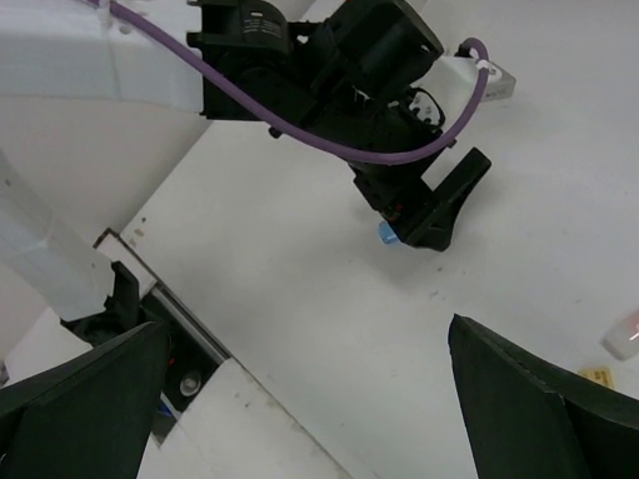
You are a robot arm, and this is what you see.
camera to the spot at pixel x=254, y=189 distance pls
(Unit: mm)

Approx. 706 millimeters

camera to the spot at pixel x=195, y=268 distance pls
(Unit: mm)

Approx. 683 millimeters

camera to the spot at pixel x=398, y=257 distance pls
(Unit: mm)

Approx. 523 millimeters

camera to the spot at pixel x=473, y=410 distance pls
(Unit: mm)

Approx. 124 millimeters

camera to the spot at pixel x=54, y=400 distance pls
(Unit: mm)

Approx. 87 millimeters

